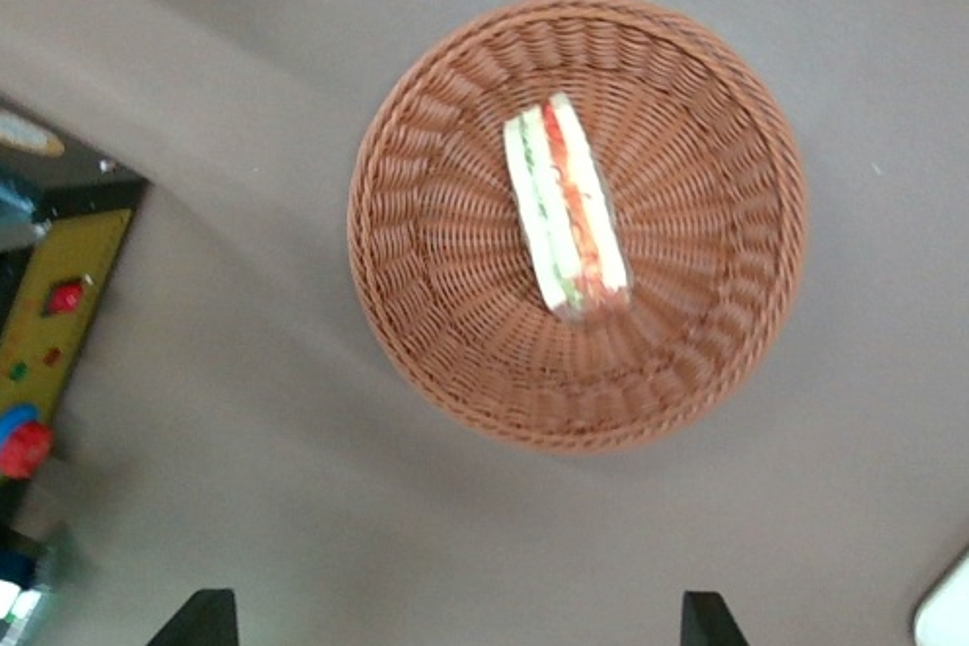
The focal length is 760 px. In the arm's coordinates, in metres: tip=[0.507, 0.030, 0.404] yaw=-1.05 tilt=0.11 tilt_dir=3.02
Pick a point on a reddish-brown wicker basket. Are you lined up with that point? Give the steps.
Reddish-brown wicker basket: pixel (693, 143)
Where the gripper would land: (537, 294)
Offset right in the image ~ 0.104 m
Offset up in the image ~ 0.104 m
Image right, in the arm's axes = (cos(yaw), sin(yaw)) = (cos(-1.05), sin(-1.05)) = (0.498, -0.867)
Image up, in the arm's axes = (-sin(yaw), cos(yaw)) = (0.867, 0.498)
Move = offset right * image right + offset up * image up = 0.104 * (0.498, -0.867) + 0.104 * (0.867, 0.498) = (0.142, -0.038) m
Goal = tip + move = (0.507, 0.030) + (0.142, -0.038) = (0.649, -0.008) m
Distance to move = sqrt(0.142**2 + (-0.038)**2) = 0.147 m
Lined up (within 0.02 m)? 0.147 >= 0.02, so no
